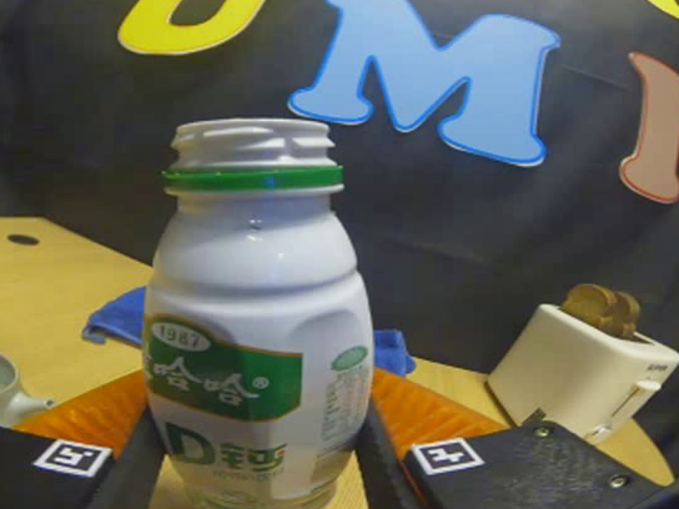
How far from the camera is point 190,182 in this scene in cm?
7.5

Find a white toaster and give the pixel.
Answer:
(583, 369)

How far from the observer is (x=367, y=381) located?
0.103m

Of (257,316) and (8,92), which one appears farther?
(8,92)

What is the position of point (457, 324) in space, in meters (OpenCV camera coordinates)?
(0.176, 0.112, 0.512)

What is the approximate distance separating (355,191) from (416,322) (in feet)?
0.719

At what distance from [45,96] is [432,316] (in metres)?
0.785

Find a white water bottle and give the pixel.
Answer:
[252,301]

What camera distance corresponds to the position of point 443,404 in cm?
11.2

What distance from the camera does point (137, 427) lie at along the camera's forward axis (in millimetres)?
85

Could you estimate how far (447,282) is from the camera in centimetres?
50.6

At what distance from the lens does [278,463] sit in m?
0.089

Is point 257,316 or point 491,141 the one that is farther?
point 491,141

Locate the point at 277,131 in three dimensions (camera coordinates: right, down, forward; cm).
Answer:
(-1.2, -3.0, 7.8)

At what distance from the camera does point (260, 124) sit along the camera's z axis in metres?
0.076

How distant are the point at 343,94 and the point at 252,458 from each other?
1.633 ft

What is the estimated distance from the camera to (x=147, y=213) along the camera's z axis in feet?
1.733

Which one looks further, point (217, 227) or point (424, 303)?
point (424, 303)

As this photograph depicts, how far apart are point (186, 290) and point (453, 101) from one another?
503 mm
